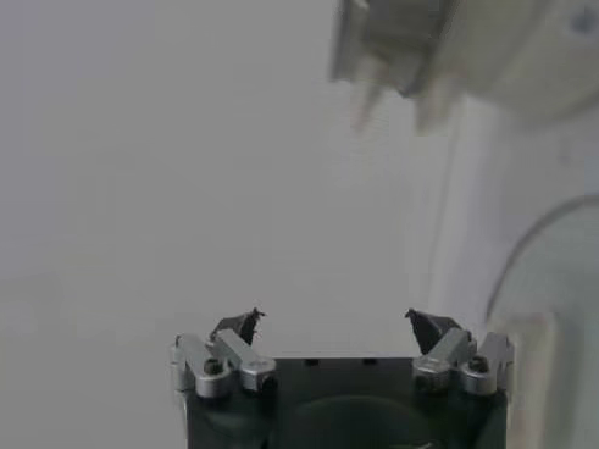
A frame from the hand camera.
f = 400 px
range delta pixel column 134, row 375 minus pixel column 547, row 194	22.3 cm.
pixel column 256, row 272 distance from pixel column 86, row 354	25.9 cm.
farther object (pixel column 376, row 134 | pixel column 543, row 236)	Pixel column 376, row 134.
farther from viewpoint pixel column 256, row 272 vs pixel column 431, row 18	Pixel column 256, row 272.
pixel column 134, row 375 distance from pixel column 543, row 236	53.6 cm.
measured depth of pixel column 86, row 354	55.6 cm.
